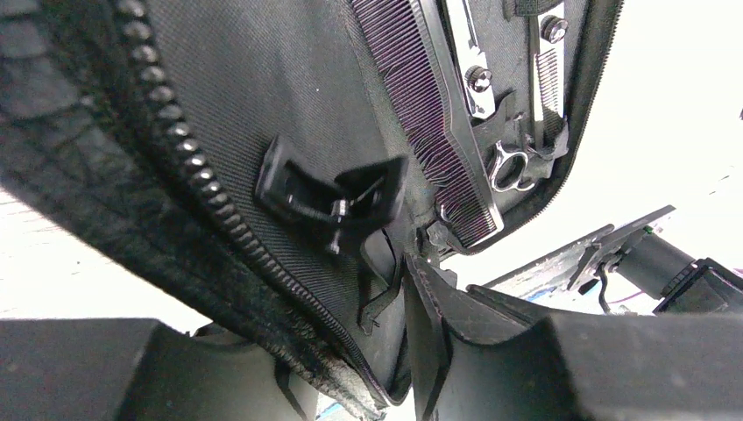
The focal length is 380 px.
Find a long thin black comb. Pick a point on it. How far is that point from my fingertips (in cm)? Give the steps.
Where the fingertips would meet: at (363, 258), depth ≈ 14.9 cm
Long thin black comb: at (391, 17), depth ≈ 12.2 cm
Forward = object depth - fingertip depth = 12.2 - 14.9 = -2.7 cm
Right of the fingertips ≈ 1.0 cm
Down from the fingertips ≈ -8.1 cm
Distance = √(forward² + right² + down²) = √((-2.7)² + 1.0² + (-8.1)²) = 8.6 cm
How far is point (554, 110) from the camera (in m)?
0.191
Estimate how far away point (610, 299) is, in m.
0.485
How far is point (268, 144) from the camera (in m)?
0.083
